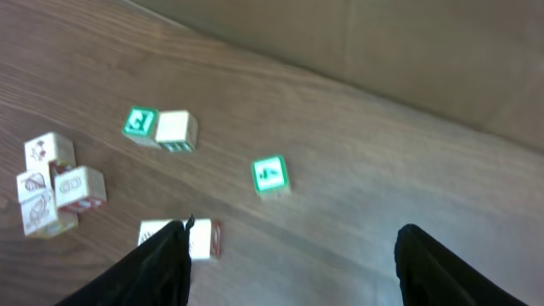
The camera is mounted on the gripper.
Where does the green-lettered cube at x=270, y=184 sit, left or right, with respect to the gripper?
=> left
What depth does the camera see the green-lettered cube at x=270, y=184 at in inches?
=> 11.7
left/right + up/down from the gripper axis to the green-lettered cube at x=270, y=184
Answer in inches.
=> 1.1 to the left; 4.2 down
